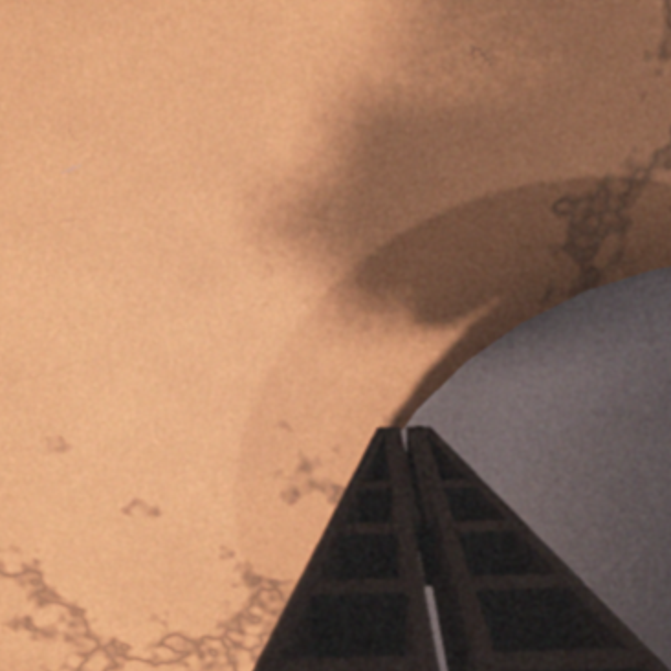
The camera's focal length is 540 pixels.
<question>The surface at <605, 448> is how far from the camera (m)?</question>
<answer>0.157 m</answer>
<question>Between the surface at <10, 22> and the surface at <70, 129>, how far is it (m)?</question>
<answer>0.026 m</answer>
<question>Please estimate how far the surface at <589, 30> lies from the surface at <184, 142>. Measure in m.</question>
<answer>0.105 m</answer>
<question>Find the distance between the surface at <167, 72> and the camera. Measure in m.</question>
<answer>0.134 m</answer>
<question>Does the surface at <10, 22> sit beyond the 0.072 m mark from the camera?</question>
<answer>yes</answer>
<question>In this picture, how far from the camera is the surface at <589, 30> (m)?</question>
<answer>0.128 m</answer>
